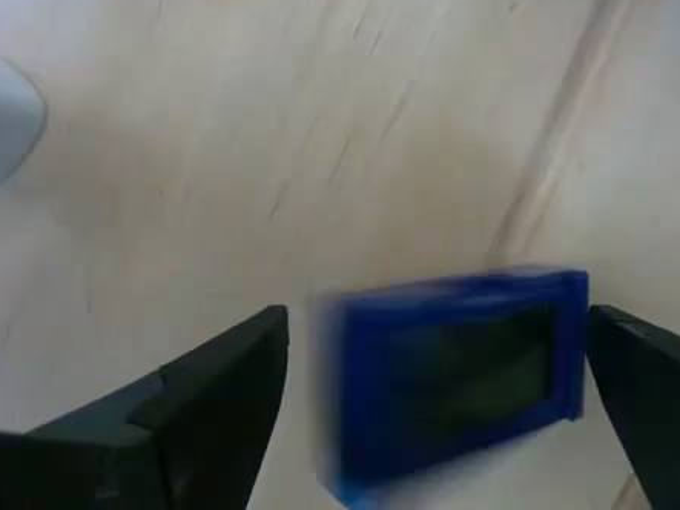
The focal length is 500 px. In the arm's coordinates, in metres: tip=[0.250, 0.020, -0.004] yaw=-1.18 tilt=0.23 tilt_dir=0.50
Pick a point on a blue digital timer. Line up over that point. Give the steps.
Blue digital timer: pixel (459, 380)
Where the gripper would land: (440, 324)
Gap right in the picture ≈ 0.004 m
Gap up in the picture ≈ -0.010 m
Picture right, in the arm's axes = (cos(yaw), sin(yaw)) = (cos(-1.18), sin(-1.18)) = (0.381, -0.925)
Picture up, in the arm's axes = (-sin(yaw), cos(yaw)) = (0.925, 0.381)
Move = gap right × picture right + gap up × picture up = 0.004 × (0.381, -0.925) + (-0.010) × (0.925, 0.381) = (-0.008, -0.008) m
Target = tip + move = (0.250, 0.020) + (-0.008, -0.008) = (0.242, 0.012) m
Distance to move = √((-0.008)² + (-0.008)²) = 0.011 m
Lined up already (within 0.02 m)? 0.011 < 0.02, so yes
